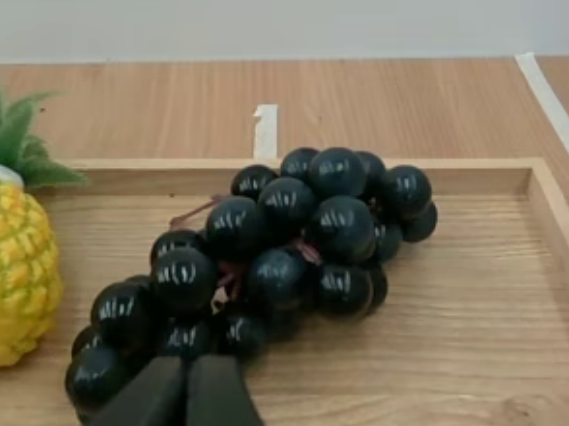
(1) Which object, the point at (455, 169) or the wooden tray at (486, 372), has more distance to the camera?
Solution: the point at (455, 169)
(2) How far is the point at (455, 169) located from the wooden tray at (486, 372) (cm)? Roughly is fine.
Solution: about 11 cm
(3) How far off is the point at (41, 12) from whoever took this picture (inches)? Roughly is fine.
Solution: about 18 in
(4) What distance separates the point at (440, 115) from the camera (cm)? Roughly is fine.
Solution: about 42 cm
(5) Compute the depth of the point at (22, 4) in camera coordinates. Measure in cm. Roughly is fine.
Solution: about 46 cm
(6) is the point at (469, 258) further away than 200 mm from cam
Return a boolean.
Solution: true
